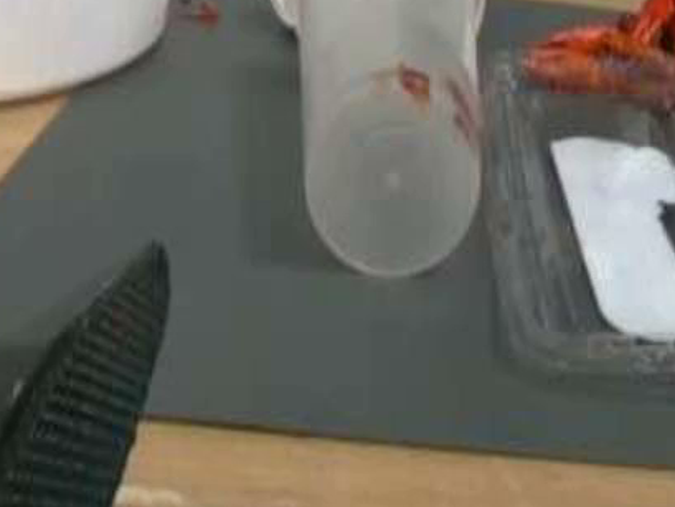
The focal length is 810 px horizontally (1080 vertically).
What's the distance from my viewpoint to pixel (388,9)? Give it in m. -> 0.27
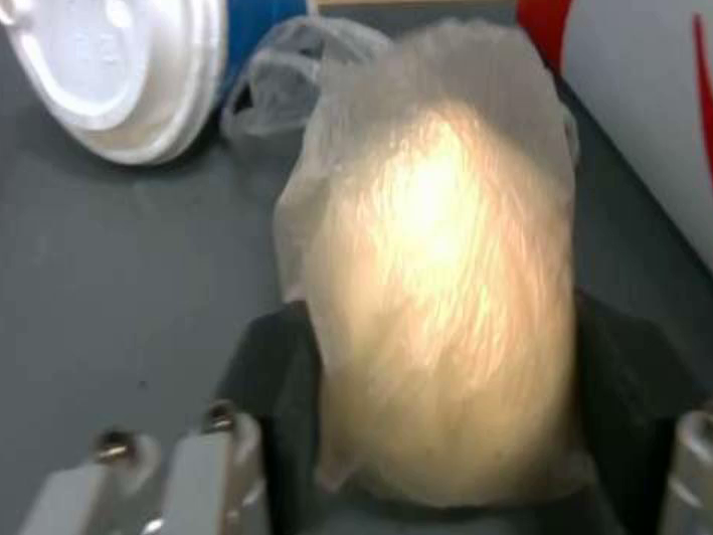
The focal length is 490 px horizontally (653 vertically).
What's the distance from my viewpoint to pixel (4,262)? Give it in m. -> 0.17
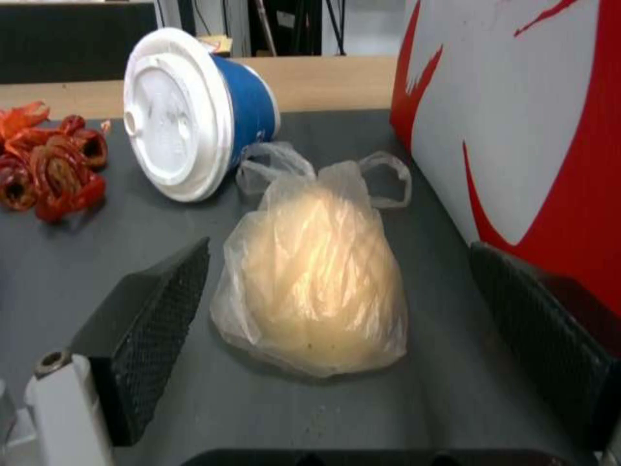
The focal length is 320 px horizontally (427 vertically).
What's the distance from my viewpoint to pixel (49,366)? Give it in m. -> 0.07
